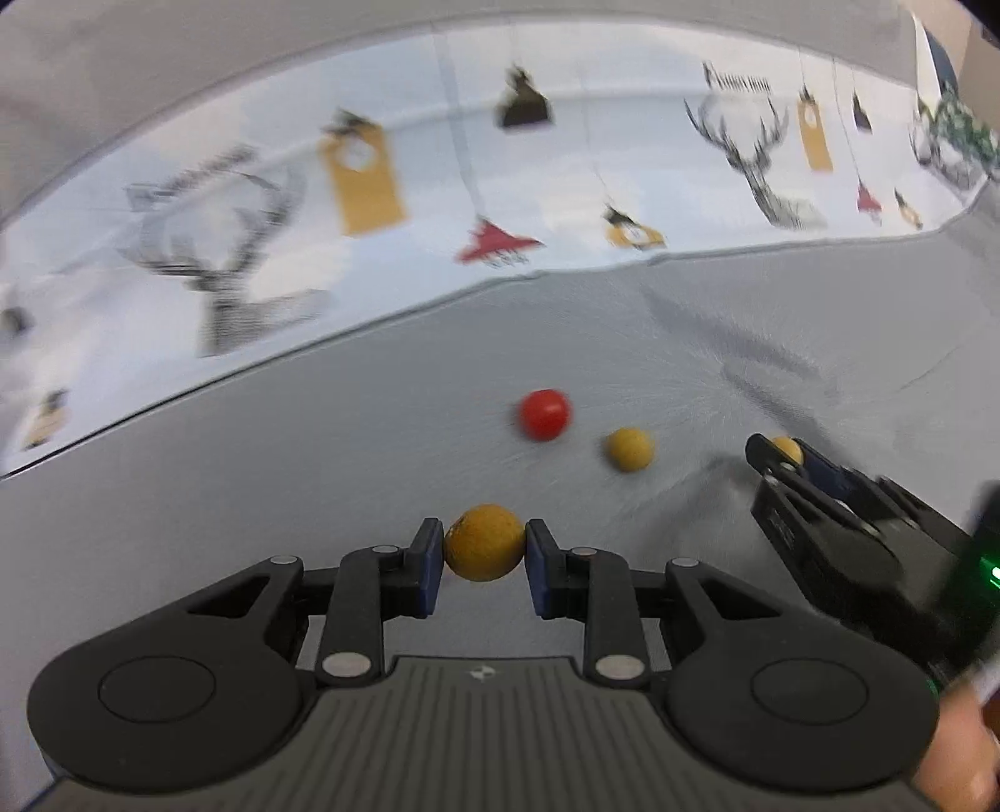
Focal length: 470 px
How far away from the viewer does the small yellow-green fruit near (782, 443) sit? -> Looks like 23.2 centimetres.
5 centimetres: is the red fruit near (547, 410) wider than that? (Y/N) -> N.
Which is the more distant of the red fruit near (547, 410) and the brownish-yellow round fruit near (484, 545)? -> I think the red fruit.
